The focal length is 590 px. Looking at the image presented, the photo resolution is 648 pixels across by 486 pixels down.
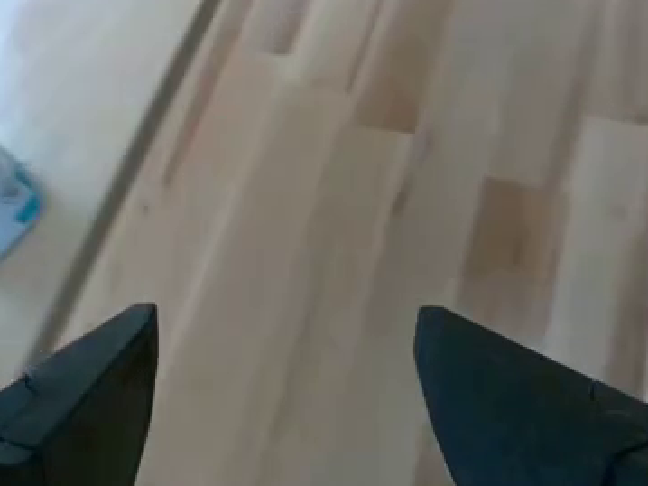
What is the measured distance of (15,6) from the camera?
230 millimetres

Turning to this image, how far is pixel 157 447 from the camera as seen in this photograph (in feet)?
0.974

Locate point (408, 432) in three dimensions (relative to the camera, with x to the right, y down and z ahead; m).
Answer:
(0.039, 0.090, 0.288)

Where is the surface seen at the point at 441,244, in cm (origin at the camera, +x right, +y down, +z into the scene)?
(6.1, 0.1, 32.4)

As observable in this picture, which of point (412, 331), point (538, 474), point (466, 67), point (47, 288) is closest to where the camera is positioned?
point (538, 474)

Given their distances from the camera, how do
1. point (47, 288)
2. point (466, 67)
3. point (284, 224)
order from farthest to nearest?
point (466, 67), point (284, 224), point (47, 288)

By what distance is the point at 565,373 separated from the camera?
0.083 meters

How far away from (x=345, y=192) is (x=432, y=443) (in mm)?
142

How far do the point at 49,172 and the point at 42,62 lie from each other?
0.053m

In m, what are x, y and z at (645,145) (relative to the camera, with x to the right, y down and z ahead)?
(0.169, -0.052, 0.333)

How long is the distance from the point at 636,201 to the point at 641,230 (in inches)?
0.64

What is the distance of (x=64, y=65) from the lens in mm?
212

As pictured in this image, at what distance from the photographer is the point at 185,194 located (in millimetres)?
357

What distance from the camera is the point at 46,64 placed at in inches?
8.41

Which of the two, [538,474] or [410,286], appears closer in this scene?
[538,474]

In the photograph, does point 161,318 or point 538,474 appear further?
point 161,318

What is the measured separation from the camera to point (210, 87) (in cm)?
38.9

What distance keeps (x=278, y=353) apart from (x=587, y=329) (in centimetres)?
15.0

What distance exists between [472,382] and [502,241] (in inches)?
9.56

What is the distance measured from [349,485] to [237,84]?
0.834 ft

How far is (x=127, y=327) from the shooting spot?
0.089m

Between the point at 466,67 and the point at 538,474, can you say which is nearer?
the point at 538,474

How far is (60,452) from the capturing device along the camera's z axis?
5.9cm
